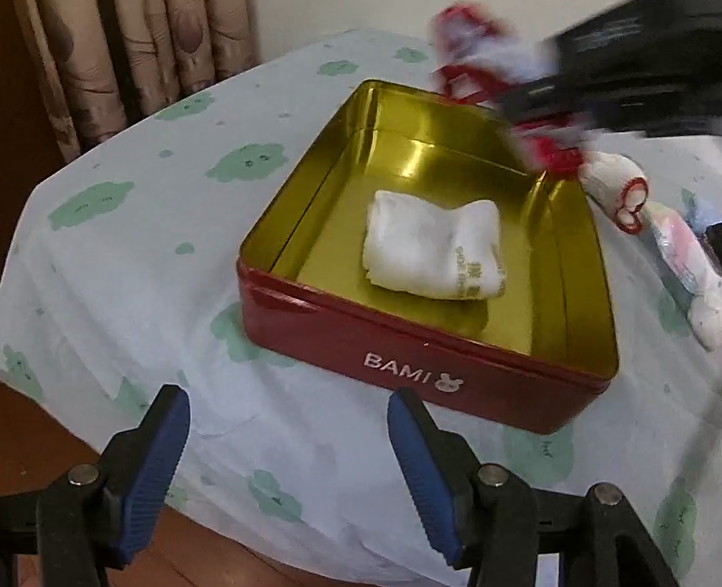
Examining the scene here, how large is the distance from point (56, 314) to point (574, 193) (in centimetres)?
38.1

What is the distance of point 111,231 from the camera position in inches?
9.51

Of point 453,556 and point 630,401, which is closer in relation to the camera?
point 453,556

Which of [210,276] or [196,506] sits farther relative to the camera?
[196,506]

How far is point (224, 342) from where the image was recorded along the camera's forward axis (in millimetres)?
205

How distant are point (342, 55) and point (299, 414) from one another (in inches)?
18.54

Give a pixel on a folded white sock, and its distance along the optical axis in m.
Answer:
(434,247), 0.223 m

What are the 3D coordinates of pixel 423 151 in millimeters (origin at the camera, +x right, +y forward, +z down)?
(57, 344, -121)

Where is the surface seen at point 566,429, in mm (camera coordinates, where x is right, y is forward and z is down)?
(111, 194, 71)

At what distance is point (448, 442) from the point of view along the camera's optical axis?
0.091 metres

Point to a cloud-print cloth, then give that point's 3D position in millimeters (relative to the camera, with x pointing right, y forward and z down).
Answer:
[132, 247], at (-144, 236, -29)

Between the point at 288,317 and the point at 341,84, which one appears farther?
the point at 341,84

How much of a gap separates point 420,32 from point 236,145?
0.440m

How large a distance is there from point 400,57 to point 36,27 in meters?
0.519

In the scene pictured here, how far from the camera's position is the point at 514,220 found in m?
0.302

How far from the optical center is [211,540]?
0.632 meters

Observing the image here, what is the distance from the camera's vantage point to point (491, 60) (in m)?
0.166

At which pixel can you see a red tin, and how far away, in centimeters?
(430, 365), 17.4 centimeters

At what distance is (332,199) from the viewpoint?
0.286 meters

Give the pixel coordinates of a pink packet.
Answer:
[687,261]

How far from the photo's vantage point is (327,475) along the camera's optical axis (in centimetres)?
17.7
